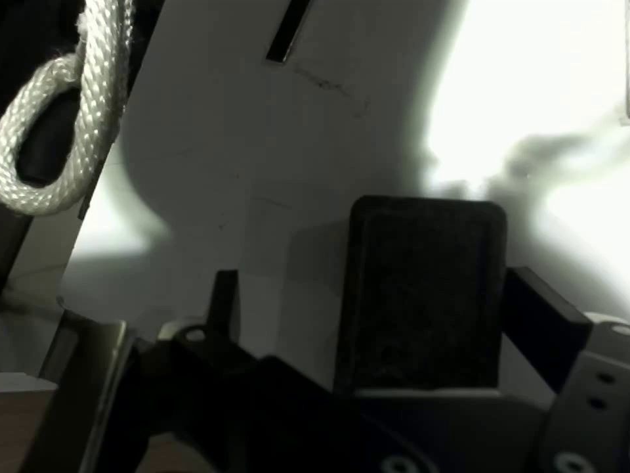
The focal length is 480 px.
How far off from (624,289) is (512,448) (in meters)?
0.111

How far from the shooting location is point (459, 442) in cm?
8.6

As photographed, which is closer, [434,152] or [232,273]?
[232,273]

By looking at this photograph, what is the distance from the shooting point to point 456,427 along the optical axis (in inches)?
3.51

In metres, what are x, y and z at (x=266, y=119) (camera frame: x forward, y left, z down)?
(0.213, 0.022, -0.052)

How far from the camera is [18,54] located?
12.56 inches

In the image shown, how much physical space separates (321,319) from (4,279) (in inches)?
49.83

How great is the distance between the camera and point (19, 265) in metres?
1.175

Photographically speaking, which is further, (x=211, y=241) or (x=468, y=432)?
(x=211, y=241)

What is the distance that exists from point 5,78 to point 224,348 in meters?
0.312

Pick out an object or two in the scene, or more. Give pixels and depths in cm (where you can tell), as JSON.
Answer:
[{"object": "white rope", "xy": [90, 125]}, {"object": "block", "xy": [424, 290], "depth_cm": 15.4}]

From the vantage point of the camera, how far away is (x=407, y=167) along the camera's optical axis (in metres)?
0.194

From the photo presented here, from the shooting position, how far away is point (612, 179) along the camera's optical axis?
17.8 cm

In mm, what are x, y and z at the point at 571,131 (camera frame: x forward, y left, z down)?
(185, -95, -39)

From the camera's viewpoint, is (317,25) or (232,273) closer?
(232,273)

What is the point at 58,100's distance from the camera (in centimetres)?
30.5

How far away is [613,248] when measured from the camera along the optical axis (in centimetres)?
17.2

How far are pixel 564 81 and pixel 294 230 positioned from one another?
0.119m
